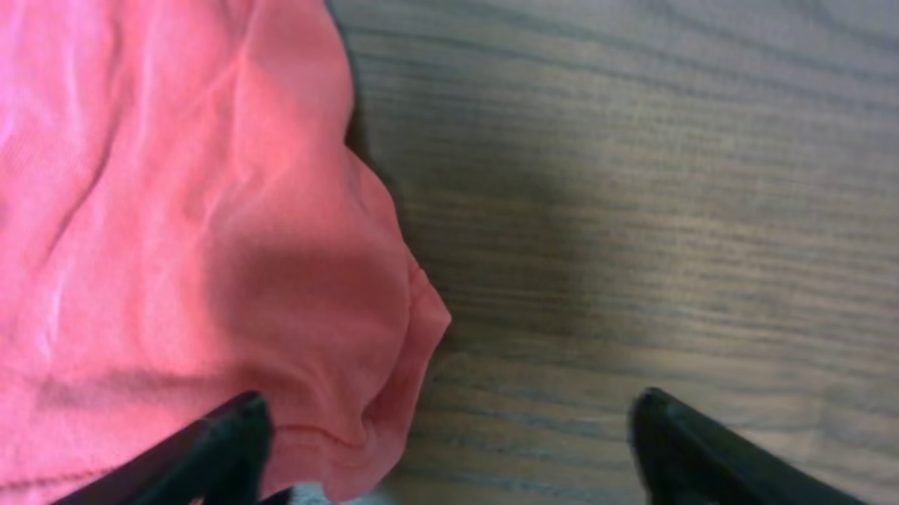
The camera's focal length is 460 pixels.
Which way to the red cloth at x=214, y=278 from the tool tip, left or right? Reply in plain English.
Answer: For the red cloth at x=214, y=278, it's left.
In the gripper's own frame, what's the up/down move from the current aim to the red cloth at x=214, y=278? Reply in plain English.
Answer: 0.5in up.
